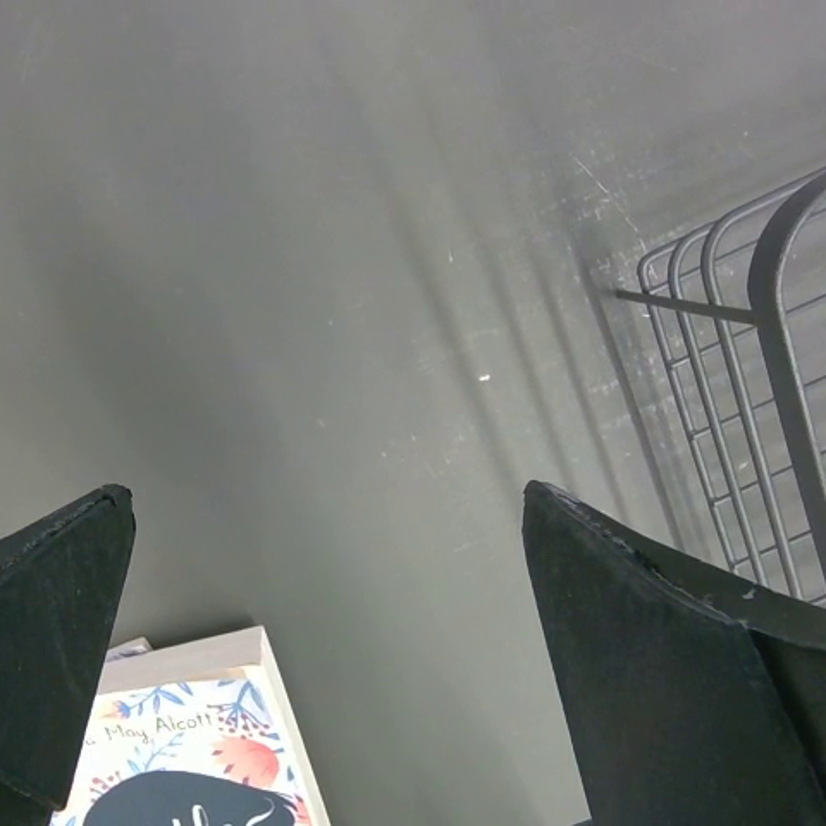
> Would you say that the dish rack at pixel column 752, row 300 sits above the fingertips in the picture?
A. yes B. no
A
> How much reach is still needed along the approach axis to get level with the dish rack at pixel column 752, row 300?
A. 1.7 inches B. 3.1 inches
A
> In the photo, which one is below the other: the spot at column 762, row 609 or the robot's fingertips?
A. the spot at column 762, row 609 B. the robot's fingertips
A
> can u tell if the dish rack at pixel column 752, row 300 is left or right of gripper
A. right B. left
A
